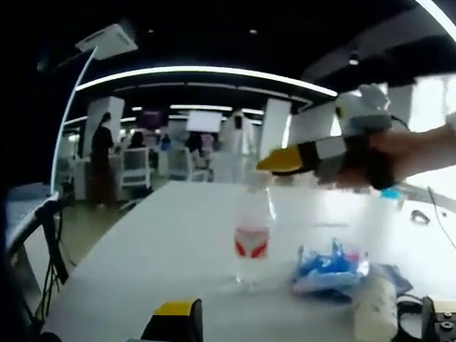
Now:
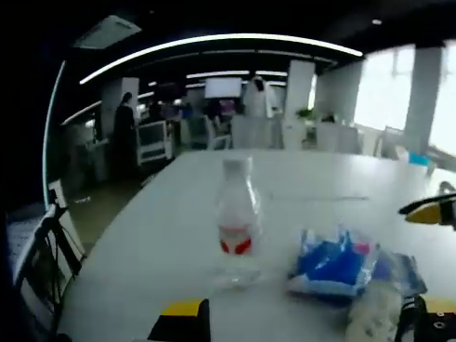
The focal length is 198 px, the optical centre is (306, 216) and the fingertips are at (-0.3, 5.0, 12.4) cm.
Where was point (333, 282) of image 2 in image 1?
[340, 273]
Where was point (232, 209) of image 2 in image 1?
[250, 215]
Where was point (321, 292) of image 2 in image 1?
[328, 286]
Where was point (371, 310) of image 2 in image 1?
[374, 293]
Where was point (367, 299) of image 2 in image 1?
[369, 285]
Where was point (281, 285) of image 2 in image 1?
[286, 290]
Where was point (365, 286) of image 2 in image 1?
[365, 276]
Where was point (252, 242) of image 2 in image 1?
[267, 246]
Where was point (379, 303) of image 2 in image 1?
[379, 287]
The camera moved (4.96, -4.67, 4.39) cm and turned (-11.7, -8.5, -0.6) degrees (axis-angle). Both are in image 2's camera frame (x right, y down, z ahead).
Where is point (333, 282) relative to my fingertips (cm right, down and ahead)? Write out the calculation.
Same point in image 1: (340, 273)
Lens distortion: small
With the camera's turn undone = (340, 273) rotated by (11.7, 8.5, 0.6) degrees = (369, 233)
Shift in y = 233 - 282 = -49 px
Pixels from centre = 233 - 216 = 17 px
Depth = (focal length * move down - pixels from centre * move ahead) / shift = (198 * (-4.67) - 17 * 4.39) / (-49) = (-924.66 - 74.63) / (-49) = -999.29 / (-49) = 20.4 cm
Right of the camera ≈ 2.9 cm
Down from the camera ≈ 7.2 cm
From the fingertips = (right, down, depth) - fingertips = (2.9, 7.2, 20.4) - (-0.3, 5.0, 12.4) = (3.2, 2.2, 8.0) cm
Would closing now pinch that exact spot? no
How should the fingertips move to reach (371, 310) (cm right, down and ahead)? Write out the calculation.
Same point in image 1: (374, 293)
Lens distortion: significant, but it mostly cancels in the depth
With the camera's turn undone = (374, 293) rotated by (11.7, 8.5, 0.6) degrees = (403, 253)
Shift in y = 253 - 310 = -57 px
Pixels from centre = 253 - 216 = 37 px
Depth = (focal length * move down - pixels from centre * move ahead) / shift = (198 * (-4.67) - 37 * 4.39) / (-57) = (-924.66 - 162.43) / (-57) = -1087.09 / (-57) = 19.1 cm
Right of the camera ≈ 7.1 cm
Down from the camera ≈ 10.4 cm
From the fingertips = (right, down, depth) - fingertips = (7.1, 10.4, 19.1) - (-0.3, 5.0, 12.4) = (7.4, 5.4, 6.7) cm
Would closing now pinch that exact spot? no
